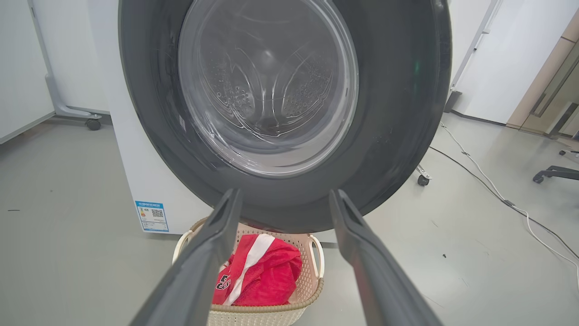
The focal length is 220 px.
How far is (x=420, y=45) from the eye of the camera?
222mm

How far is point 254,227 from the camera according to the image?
0.44m

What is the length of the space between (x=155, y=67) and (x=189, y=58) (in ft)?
0.19

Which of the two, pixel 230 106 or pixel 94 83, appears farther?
pixel 94 83

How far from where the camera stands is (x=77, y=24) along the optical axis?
0.78 metres

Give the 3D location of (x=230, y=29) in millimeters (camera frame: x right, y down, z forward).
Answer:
(-106, -250, 378)

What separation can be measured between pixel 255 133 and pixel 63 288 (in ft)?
1.58

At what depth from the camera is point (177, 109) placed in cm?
41.1

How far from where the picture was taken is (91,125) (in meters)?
0.95

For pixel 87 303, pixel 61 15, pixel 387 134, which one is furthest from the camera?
pixel 61 15

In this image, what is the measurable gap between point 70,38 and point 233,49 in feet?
2.98

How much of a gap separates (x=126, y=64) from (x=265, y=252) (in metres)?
0.43

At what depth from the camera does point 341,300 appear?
539 mm

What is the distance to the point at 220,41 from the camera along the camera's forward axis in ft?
1.27

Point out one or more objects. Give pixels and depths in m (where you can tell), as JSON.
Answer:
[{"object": "door", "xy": [393, 113], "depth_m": 0.269}, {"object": "cable", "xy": [497, 194]}]

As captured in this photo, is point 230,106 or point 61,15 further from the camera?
point 61,15

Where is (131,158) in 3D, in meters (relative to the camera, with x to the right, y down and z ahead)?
(-0.350, -0.033, 0.475)

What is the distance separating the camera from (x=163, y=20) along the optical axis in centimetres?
33.5
